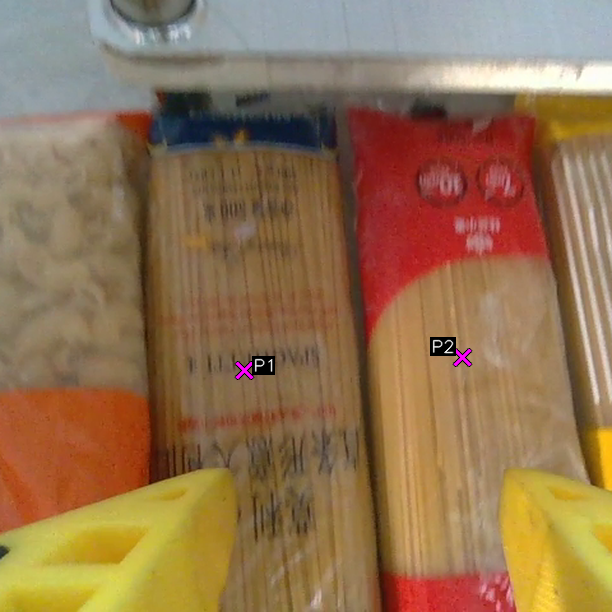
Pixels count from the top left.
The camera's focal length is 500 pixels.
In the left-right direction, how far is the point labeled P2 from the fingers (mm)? 36 to the right
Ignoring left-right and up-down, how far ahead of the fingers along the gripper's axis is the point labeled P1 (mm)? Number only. 79
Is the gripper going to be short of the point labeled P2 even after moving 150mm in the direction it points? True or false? false
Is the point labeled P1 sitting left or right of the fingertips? left
